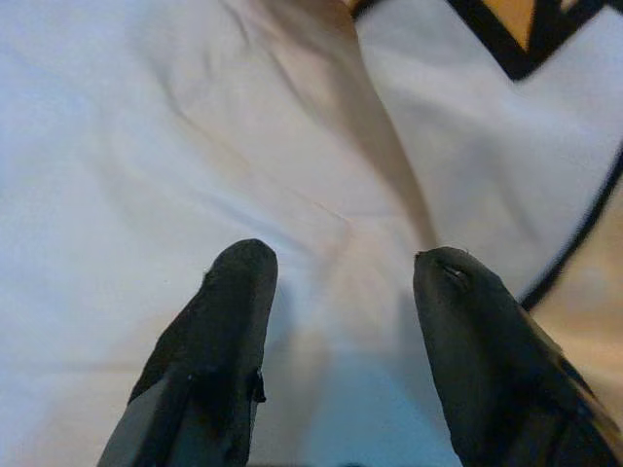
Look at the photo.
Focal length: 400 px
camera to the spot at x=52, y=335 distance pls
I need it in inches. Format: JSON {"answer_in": 4.9}
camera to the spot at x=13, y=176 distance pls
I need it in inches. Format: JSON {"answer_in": 5.8}
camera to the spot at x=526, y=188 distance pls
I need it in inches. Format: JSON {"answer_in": 6.2}
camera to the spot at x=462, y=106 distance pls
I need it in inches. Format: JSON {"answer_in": 6.9}
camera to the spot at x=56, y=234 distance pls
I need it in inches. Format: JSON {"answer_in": 5.5}
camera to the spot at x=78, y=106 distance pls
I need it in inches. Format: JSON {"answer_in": 6.6}
